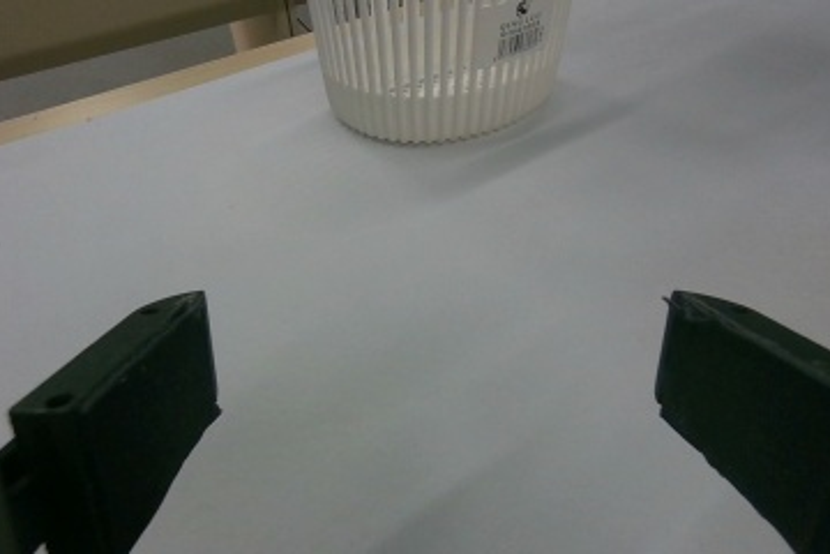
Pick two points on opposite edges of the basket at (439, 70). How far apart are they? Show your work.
True span: about 13.8 cm
Edges: (321, 71), (556, 71)
Span in pixels = 556 - 321 = 235 px
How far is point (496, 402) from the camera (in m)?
0.17
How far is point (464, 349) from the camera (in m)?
0.19
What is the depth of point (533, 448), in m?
0.16
